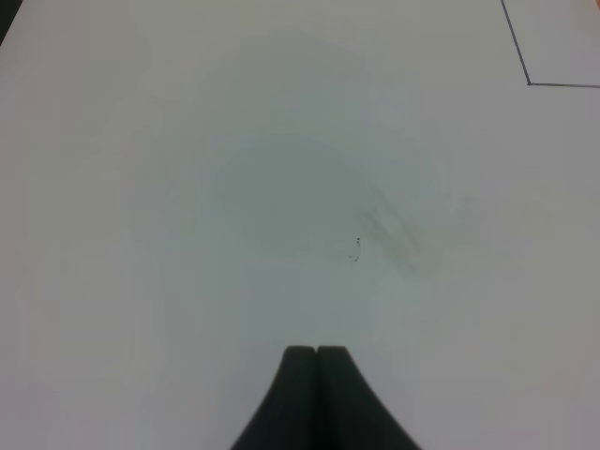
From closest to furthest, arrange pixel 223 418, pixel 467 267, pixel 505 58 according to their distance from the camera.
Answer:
pixel 223 418, pixel 467 267, pixel 505 58

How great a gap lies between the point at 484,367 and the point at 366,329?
7.7cm

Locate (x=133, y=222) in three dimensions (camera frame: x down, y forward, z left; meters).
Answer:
(0.001, 0.415, 0.120)

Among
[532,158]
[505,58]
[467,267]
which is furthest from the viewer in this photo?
[505,58]

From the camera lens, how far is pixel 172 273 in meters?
0.393

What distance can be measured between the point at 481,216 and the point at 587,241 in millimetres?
75

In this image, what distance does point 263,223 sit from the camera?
41.8cm

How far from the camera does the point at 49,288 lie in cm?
38.4

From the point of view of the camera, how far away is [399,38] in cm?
53.2

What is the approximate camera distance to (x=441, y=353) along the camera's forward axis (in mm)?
367

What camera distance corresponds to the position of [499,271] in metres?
0.400

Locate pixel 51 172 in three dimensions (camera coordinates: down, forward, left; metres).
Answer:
(-0.038, 0.437, 0.189)

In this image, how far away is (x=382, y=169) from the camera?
0.448m

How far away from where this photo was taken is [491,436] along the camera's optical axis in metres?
0.339

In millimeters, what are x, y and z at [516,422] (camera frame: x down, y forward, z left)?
(120, 345, -130)

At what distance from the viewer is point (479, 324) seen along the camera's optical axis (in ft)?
1.241

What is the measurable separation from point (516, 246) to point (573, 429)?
0.127m

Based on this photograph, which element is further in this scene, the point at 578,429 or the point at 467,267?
the point at 467,267

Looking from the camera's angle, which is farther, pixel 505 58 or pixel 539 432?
pixel 505 58

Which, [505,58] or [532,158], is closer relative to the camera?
[532,158]

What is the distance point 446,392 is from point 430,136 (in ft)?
0.687

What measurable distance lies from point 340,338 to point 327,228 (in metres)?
0.085

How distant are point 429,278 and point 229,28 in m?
0.304
